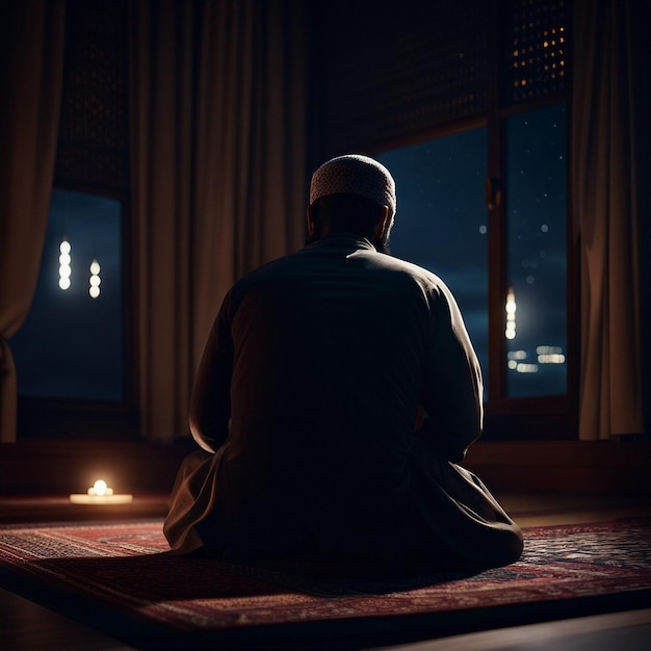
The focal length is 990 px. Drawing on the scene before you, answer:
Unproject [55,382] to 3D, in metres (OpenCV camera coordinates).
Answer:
(-1.46, 0.31, 5.34)

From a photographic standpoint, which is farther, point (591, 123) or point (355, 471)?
point (591, 123)

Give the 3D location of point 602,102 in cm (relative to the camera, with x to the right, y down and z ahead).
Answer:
(126, -101, 448)

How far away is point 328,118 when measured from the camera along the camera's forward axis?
20.5 ft

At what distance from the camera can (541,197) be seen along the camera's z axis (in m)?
7.80

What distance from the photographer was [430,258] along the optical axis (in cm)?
961

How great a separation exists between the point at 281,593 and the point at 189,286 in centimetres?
402

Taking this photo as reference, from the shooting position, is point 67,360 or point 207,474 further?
point 67,360

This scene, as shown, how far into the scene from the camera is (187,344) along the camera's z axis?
5.51 m

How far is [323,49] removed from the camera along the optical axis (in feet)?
20.6

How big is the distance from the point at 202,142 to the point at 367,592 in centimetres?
425

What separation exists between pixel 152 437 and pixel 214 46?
2242 mm

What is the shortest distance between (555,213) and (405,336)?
19.4ft

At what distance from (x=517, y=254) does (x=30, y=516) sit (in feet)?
12.5

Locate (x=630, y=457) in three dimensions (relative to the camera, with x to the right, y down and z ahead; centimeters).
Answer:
(134, 58, 432)

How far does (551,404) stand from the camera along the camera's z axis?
490 centimetres

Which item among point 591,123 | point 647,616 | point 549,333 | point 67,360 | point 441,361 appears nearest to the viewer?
point 647,616

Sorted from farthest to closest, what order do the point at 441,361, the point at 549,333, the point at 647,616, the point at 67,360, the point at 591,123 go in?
the point at 549,333, the point at 67,360, the point at 591,123, the point at 441,361, the point at 647,616

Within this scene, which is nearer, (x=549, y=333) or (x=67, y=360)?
(x=67, y=360)

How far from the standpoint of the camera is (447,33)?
555 centimetres

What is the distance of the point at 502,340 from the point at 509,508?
1345 millimetres

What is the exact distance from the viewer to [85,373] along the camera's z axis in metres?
5.48

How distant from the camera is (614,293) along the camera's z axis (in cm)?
435
